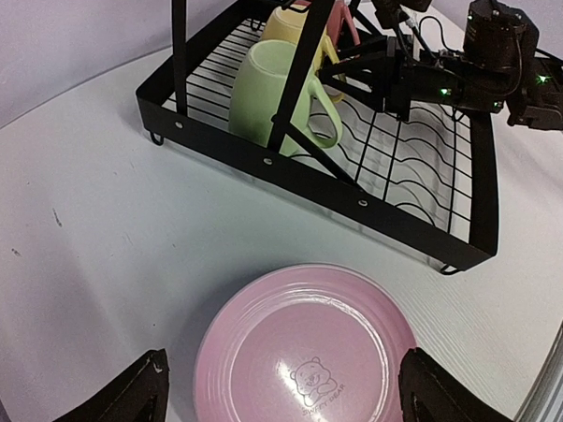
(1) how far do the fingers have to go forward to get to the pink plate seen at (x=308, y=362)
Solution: around 10.8 cm
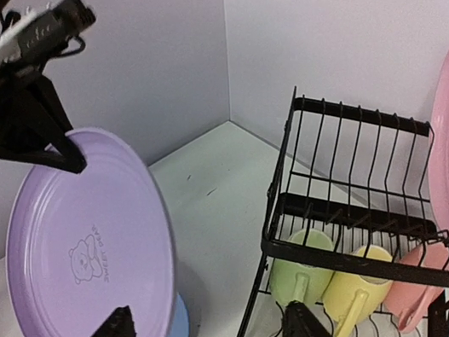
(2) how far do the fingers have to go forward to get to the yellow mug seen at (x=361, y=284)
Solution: around 13.6 cm
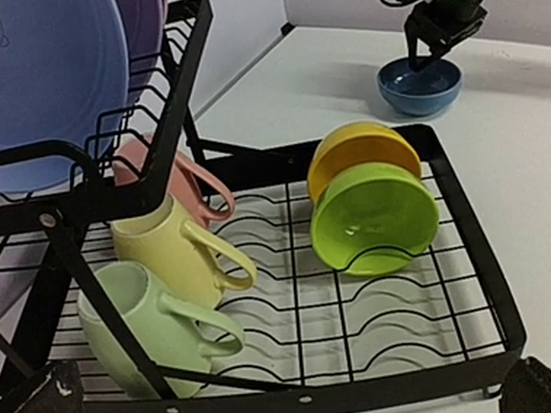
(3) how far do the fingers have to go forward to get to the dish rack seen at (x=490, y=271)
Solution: around 22.3 cm
